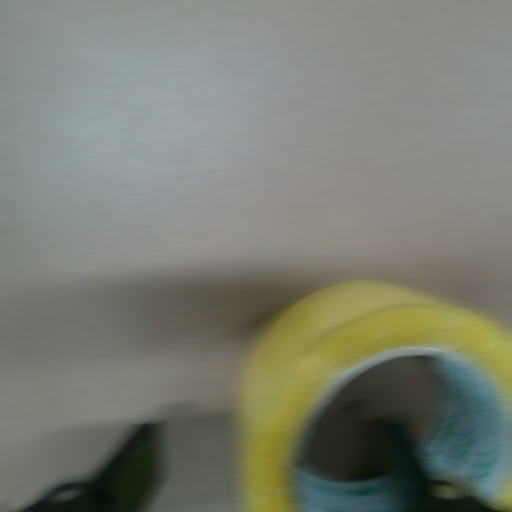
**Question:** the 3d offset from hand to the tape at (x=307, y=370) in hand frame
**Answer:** 13 mm right, 37 mm up, 33 mm back.

